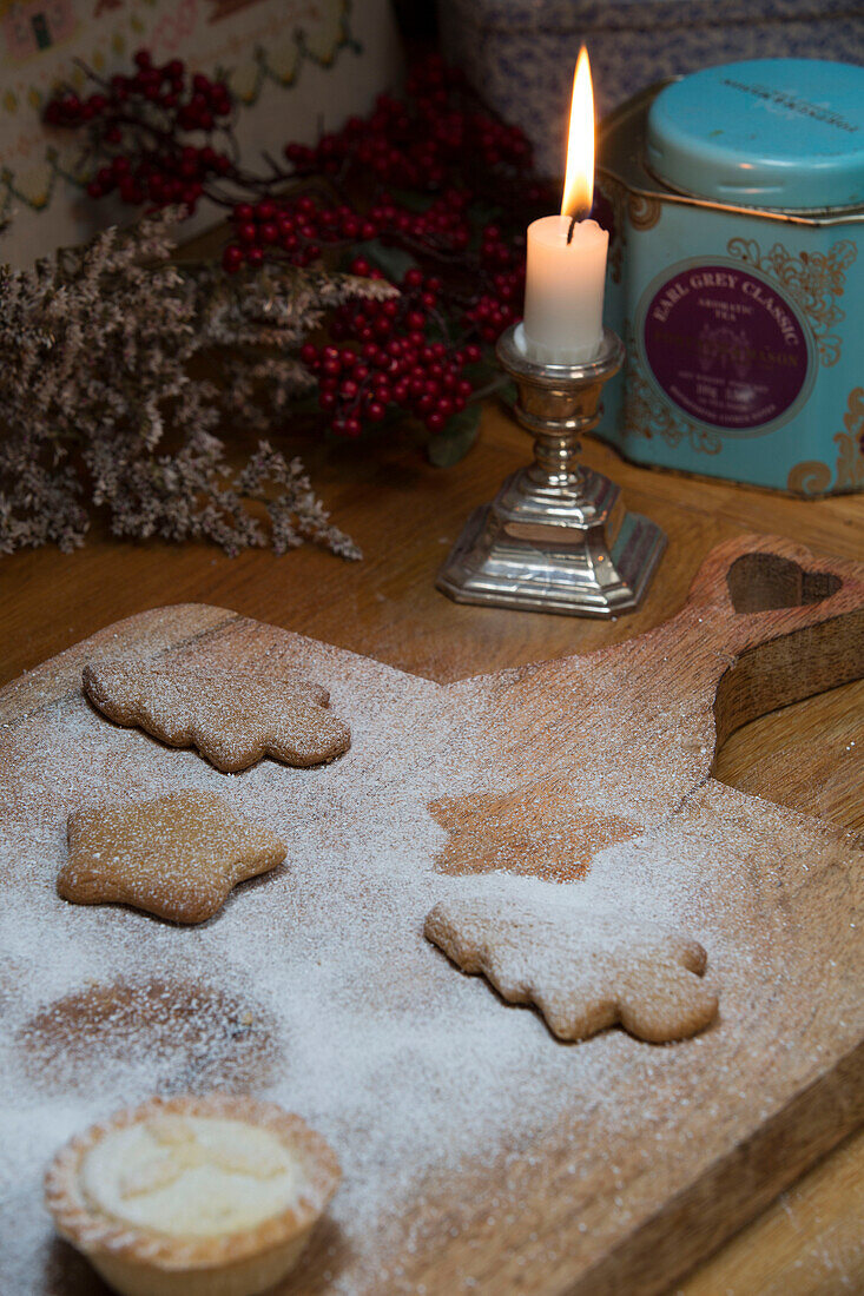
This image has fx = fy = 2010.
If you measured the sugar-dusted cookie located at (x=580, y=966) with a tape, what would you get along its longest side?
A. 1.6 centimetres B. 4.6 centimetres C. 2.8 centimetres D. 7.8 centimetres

D

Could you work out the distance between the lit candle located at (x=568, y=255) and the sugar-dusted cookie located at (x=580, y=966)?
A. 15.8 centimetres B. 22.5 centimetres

B

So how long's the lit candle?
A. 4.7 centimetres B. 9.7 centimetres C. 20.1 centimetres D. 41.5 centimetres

B

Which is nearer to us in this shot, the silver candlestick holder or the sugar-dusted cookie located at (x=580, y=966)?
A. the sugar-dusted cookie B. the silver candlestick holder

A

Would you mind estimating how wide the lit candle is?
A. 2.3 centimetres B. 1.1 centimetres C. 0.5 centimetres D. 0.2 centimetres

A

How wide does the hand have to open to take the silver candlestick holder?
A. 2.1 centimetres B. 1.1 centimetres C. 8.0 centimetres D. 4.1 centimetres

C

